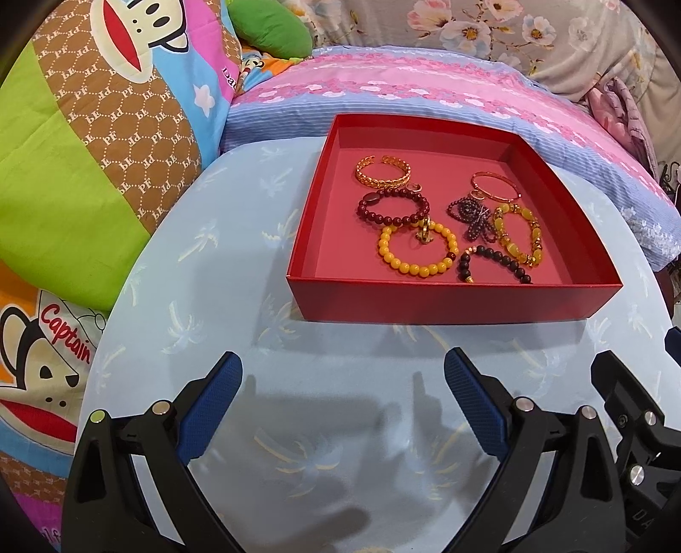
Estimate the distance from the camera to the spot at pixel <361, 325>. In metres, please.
0.17 meters.

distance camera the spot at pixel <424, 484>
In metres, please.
0.11 meters.

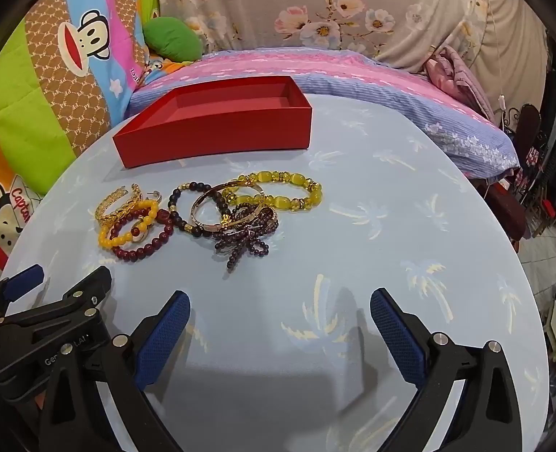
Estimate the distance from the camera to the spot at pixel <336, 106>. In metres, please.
0.36 meters.

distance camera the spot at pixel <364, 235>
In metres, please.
0.16 meters.

